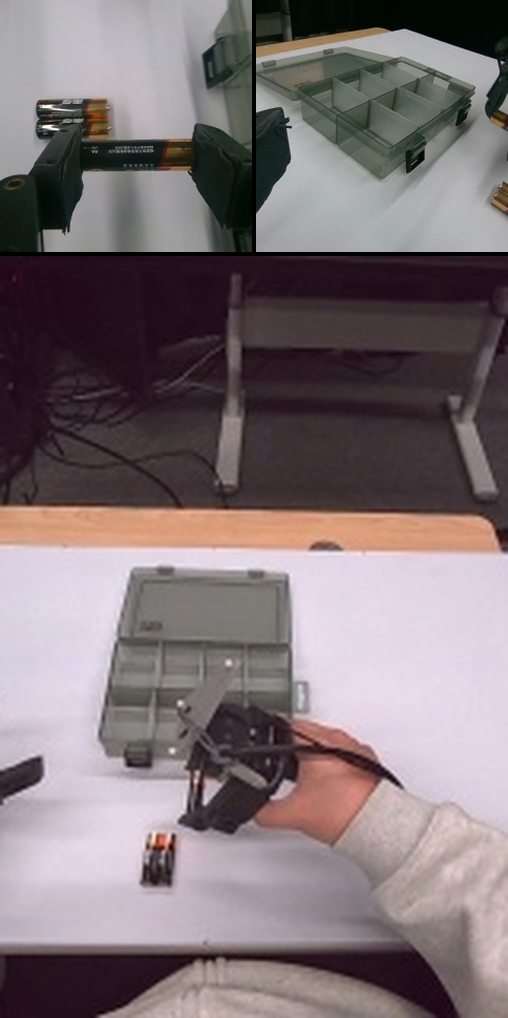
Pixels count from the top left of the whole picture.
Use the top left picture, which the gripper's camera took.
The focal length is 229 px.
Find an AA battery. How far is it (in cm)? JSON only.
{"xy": [131, 154], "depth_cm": 8.3}
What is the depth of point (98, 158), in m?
0.08
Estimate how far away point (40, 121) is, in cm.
15.4
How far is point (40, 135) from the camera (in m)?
0.15
